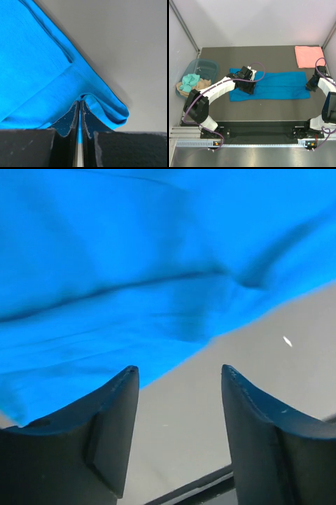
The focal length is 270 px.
- Need depth of the blue t-shirt at column 111, row 261 from the camera. Use cm. A rough figure will do. Just the number.
= 18
- From where this photo was taken, how far away is the point at column 199, row 425 in cm? A rough figure will do. Just the number.
= 27
- Can you measure the point at column 5, row 258 to the blue t-shirt at column 111, row 261 in cm? A rough figure will do. Just the number.
= 7
- In this photo, does the point at column 11, row 197 lie less than 10 centimeters from the point the shot was taken from? Answer yes or no.
= no
- In this image, which is closer: the point at column 180, row 467 or the point at column 45, row 255?
= point at column 45, row 255
